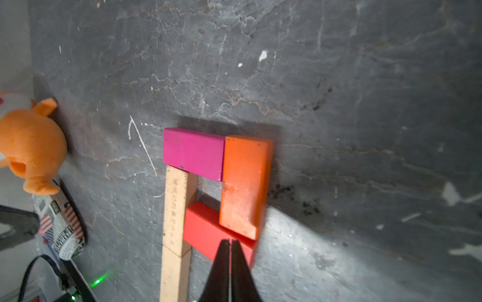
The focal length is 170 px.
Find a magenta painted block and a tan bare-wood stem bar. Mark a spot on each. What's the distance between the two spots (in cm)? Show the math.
Magenta painted block: at (194, 154), depth ≈ 12.5 cm
Tan bare-wood stem bar: at (176, 204), depth ≈ 14.3 cm
Offset in the image plane ≈ 4.4 cm
Depth offset = 14.3 - 12.5 = 1.8 cm
Distance = √(offset in the image plane² + depth offset²) = √(4.4² + 1.8²) = 4.8 cm
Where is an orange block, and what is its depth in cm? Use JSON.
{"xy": [243, 183], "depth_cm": 10.7}
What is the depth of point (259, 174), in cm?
10.1
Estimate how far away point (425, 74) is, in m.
0.073
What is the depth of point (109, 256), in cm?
25.6
